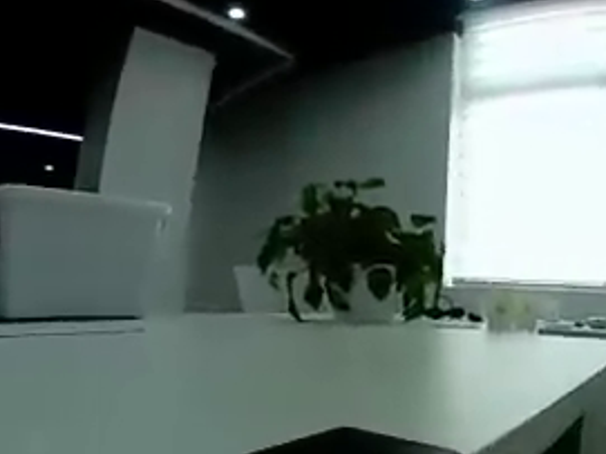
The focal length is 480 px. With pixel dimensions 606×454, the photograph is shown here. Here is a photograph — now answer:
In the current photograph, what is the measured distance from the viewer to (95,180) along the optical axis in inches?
116.90

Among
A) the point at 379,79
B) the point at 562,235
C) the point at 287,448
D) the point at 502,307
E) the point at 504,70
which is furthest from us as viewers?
the point at 379,79

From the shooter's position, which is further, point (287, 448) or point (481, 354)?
point (481, 354)

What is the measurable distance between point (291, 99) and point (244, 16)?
2.817ft

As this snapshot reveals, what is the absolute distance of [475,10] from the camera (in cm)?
277.3

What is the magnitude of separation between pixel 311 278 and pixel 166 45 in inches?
110.75

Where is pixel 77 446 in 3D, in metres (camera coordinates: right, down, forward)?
(-0.090, 0.073, 0.148)

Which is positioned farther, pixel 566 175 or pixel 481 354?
pixel 566 175

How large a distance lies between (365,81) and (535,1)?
1.304m

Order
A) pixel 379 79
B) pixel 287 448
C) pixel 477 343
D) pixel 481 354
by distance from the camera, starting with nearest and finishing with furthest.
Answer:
pixel 287 448 → pixel 481 354 → pixel 477 343 → pixel 379 79

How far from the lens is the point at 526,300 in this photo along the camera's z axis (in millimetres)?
926

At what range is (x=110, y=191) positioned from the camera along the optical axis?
294.4cm

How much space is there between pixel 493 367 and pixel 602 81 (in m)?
2.458

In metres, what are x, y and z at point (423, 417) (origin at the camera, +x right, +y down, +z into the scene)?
(0.053, 0.086, 0.196)

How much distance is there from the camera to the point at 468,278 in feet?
8.138

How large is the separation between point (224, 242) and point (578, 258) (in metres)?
2.928

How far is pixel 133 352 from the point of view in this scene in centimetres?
43.3

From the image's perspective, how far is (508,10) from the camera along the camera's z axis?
2.602m

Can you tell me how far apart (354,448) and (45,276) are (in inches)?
34.02

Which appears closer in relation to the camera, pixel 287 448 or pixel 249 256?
pixel 287 448

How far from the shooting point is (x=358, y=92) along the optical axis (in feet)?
10.881

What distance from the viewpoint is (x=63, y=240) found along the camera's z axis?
0.843 metres

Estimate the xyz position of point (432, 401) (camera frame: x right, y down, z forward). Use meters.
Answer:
(0.066, 0.091, 0.227)
